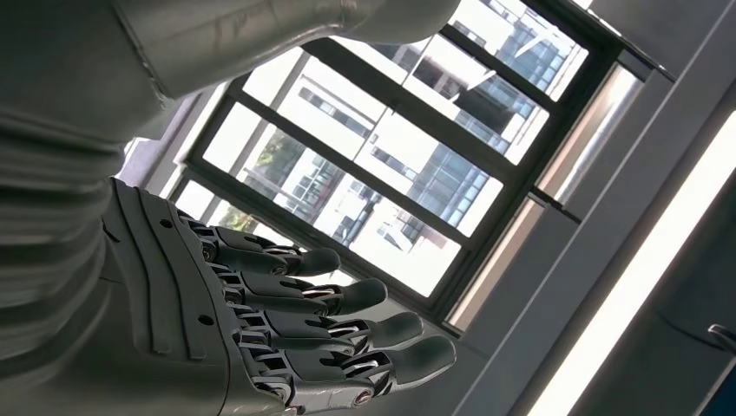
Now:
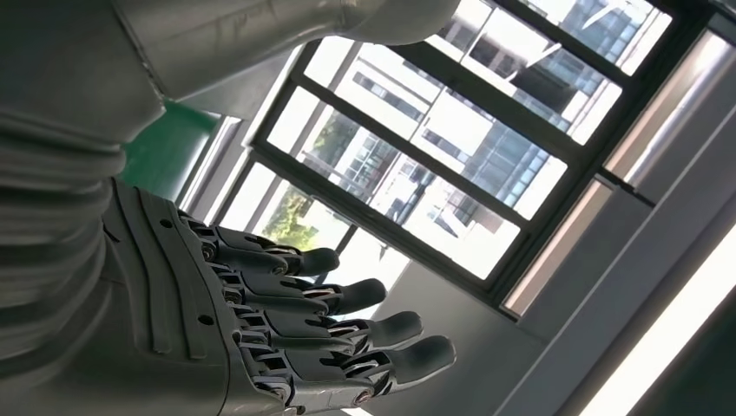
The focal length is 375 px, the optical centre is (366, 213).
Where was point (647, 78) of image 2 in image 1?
[569, 105]
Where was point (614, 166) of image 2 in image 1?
[546, 185]
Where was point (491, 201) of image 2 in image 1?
[433, 219]
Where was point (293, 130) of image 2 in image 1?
[233, 147]
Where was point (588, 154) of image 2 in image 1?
[521, 174]
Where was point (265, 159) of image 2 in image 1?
[200, 177]
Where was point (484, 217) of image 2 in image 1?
[432, 233]
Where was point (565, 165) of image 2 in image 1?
[501, 185]
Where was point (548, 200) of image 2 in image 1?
[486, 218]
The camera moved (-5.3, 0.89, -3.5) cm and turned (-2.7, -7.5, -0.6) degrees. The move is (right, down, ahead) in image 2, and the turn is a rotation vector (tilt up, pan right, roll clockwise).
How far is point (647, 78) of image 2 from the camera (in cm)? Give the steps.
Same point in image 1: (569, 105)
Lens distortion: small
Without the rotation = (569, 105) rotated by (2.7, 7.5, 0.6) degrees = (643, 78)
Shift in x = 643 - 647 = -4 px, too small to triangulate
Depth by eye: about 227.7 cm
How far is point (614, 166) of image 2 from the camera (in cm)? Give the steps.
Same point in image 1: (546, 185)
Lens distortion: small
Without the rotation = (546, 185) rotated by (2.7, 7.5, 0.6) degrees = (612, 167)
Shift in x = 612 - 614 = -2 px, too small to triangulate
Depth by eye: about 230.8 cm
